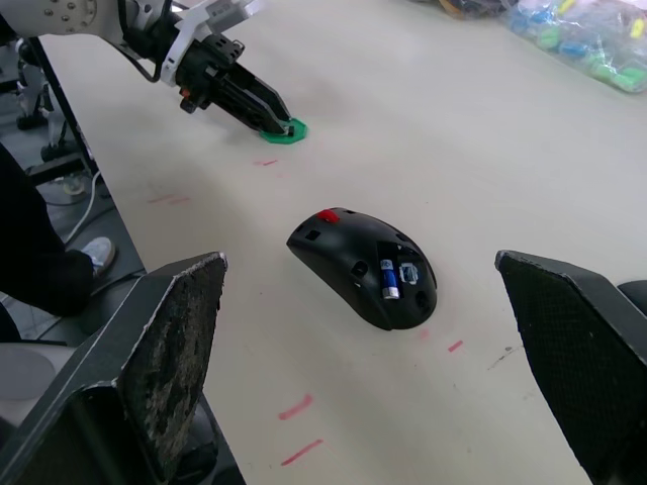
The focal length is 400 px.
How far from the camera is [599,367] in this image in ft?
0.21

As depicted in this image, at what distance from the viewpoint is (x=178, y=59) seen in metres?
0.33

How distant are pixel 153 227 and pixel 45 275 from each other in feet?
2.85

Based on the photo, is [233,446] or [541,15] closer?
[233,446]

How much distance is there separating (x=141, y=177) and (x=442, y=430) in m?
0.30

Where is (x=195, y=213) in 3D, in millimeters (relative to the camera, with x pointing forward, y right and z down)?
(312, -101, -20)

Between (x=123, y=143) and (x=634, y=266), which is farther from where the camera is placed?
(x=123, y=143)

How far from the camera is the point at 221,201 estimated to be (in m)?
0.32

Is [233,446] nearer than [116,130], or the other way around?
[233,446]

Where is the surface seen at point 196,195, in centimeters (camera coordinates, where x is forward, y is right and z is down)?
(32.8, -10.5, -3.6)

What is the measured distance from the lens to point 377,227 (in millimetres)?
249

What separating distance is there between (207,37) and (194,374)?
12.95 inches

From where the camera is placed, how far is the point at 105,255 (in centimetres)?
117.5

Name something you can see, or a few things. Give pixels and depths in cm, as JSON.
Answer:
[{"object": "battery", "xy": [386, 291], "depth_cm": 22.0}]

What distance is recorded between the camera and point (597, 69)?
0.51 m

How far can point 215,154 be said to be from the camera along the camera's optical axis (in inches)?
14.57

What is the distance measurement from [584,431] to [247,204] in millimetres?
281

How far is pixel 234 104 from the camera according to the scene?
35.5 centimetres
